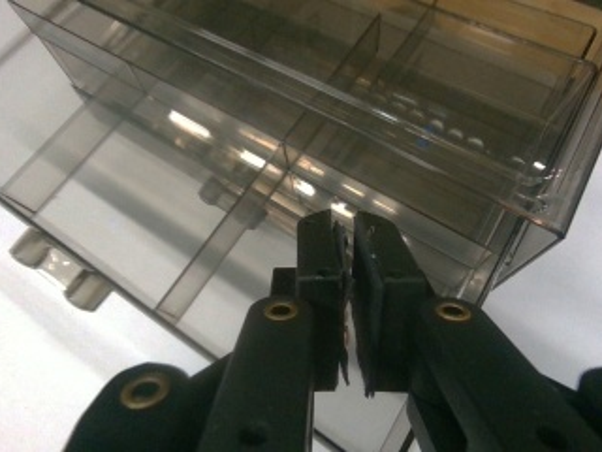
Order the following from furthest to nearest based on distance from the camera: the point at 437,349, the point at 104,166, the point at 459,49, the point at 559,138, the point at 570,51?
the point at 104,166
the point at 459,49
the point at 570,51
the point at 559,138
the point at 437,349

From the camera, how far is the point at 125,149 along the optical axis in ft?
0.81

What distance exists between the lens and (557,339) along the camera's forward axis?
188mm

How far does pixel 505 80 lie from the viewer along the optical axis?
19.7 cm

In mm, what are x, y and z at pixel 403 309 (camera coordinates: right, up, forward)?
(19, -16, 77)

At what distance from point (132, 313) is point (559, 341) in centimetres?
20.5

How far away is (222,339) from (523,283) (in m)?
0.15

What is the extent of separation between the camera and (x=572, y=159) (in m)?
0.11

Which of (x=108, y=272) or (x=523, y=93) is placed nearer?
(x=523, y=93)

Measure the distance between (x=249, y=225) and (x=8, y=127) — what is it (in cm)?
17.5

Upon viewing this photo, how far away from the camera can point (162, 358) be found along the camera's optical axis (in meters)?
0.20

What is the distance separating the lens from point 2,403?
0.19 metres

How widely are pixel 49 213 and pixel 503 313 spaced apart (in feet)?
0.81

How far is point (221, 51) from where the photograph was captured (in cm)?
13.5

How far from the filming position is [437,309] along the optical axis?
0.07m

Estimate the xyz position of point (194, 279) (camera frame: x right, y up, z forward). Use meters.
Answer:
(-0.055, -0.028, 0.210)

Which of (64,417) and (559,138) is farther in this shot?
(64,417)

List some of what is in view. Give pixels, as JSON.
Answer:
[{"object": "box", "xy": [300, 142]}]
